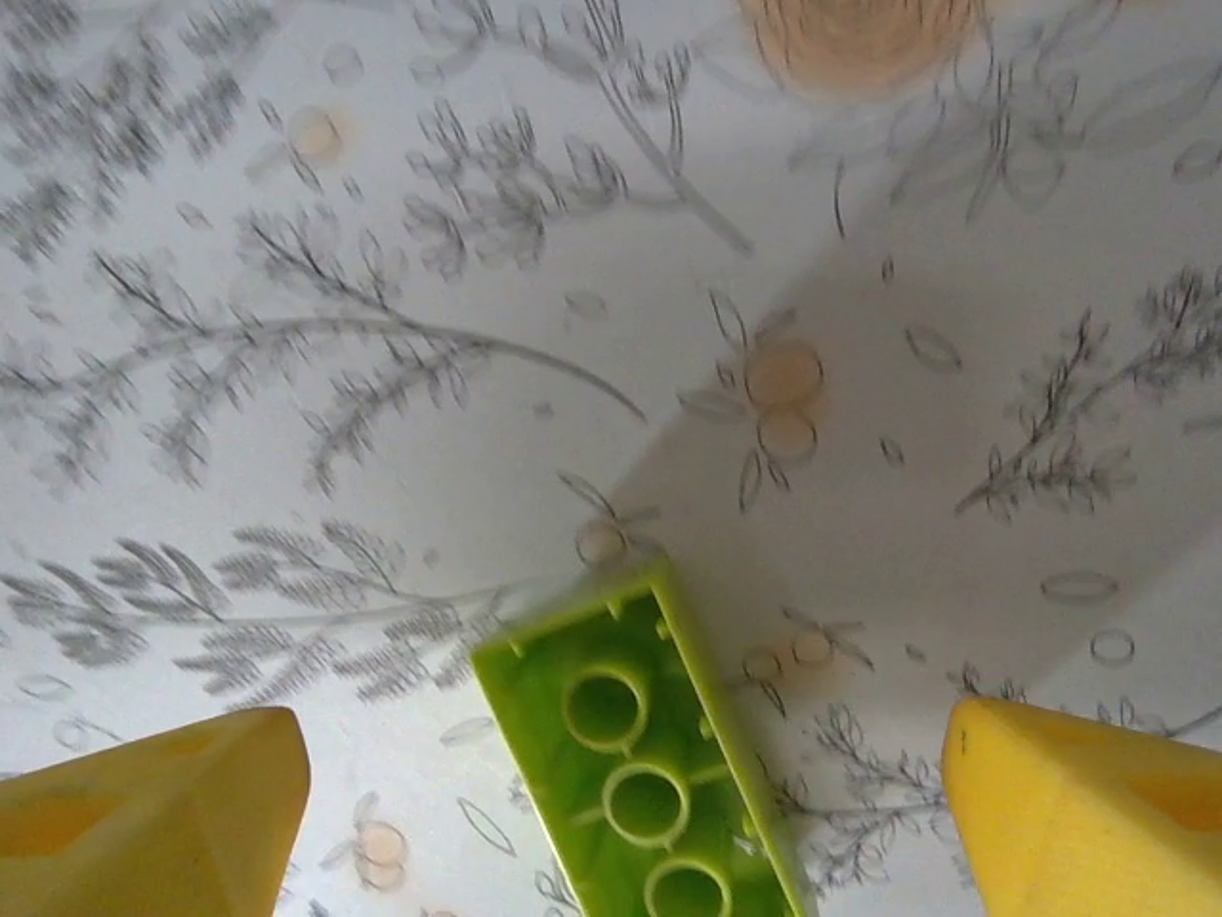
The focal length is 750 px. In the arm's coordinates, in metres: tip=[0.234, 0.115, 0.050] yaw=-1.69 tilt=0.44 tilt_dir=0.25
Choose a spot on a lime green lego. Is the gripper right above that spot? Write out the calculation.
Lime green lego: at (646, 784)
Where the gripper would land: (645, 691)
Error right in the picture ≈ -0.001 m
Error up in the picture ≈ -0.016 m
Picture right, in the arm's axes = (cos(yaw), sin(yaw)) = (cos(-1.69), sin(-1.69)) = (-0.119, -0.993)
Picture up, in the arm's axes = (-sin(yaw), cos(yaw)) = (0.993, -0.119)
Move = error right × picture right + error up × picture up = -0.001 × (-0.119, -0.993) + (-0.016) × (0.993, -0.119) = (-0.016, 0.003) m
Target = tip + move = (0.234, 0.115) + (-0.016, 0.003) = (0.218, 0.118) m
Length of the move = √((-0.016)² + 0.003²) = 0.016 m
Lined up (within 0.02 m)? 0.016 < 0.02, so yes
